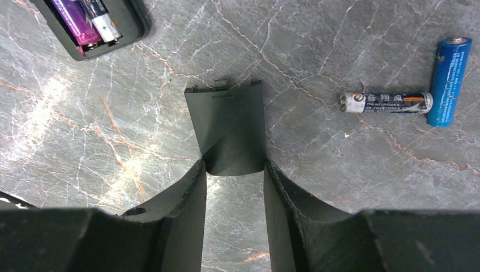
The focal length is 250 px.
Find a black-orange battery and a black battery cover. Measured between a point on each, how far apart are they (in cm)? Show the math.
Black-orange battery: at (386, 102), depth: about 11.7 cm
Black battery cover: at (226, 122), depth: about 12.7 cm
Offset across the image: about 7.8 cm
Depth offset = 12.7 - 11.7 = 1.0 cm
Straight-line distance = sqrt(offset across the image^2 + depth offset^2) = sqrt(7.8^2 + 1.0^2) = 7.9 cm
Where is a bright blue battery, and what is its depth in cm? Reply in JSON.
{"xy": [449, 79], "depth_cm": 10.9}
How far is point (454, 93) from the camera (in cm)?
11.2
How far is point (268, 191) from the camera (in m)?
0.12
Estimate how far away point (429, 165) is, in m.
0.15
